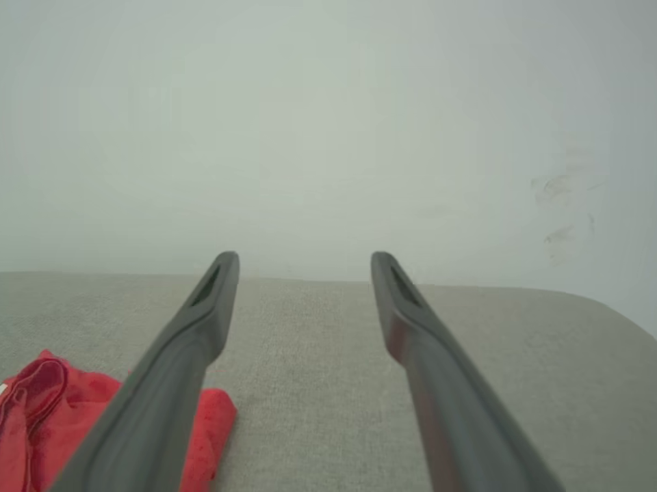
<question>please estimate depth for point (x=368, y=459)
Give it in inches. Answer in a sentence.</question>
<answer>Along the camera's viewing axis, point (x=368, y=459) is 9.3 inches out.</answer>
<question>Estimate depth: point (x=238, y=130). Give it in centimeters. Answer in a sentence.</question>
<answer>Point (x=238, y=130) is at a depth of 57.7 centimeters.</answer>
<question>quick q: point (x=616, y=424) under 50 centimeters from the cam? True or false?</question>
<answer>True</answer>
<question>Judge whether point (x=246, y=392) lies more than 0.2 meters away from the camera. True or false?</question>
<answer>True</answer>
